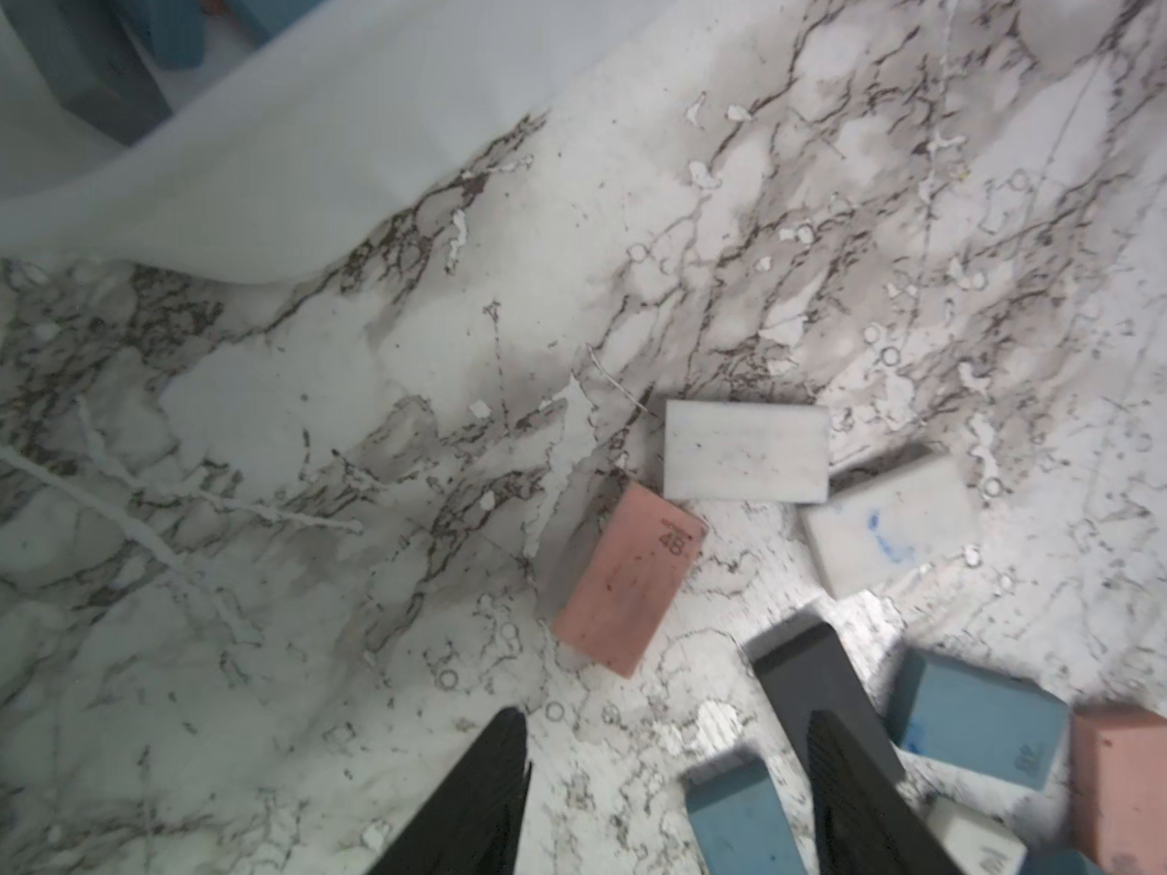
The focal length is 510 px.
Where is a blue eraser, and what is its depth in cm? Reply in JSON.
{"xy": [742, 825], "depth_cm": 13.6}
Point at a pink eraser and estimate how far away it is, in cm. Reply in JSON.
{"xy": [627, 580], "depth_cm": 13.1}
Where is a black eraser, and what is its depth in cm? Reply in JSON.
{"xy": [813, 683], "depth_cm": 13.6}
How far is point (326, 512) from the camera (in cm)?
13.3
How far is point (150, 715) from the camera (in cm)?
13.2
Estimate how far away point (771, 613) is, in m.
0.14
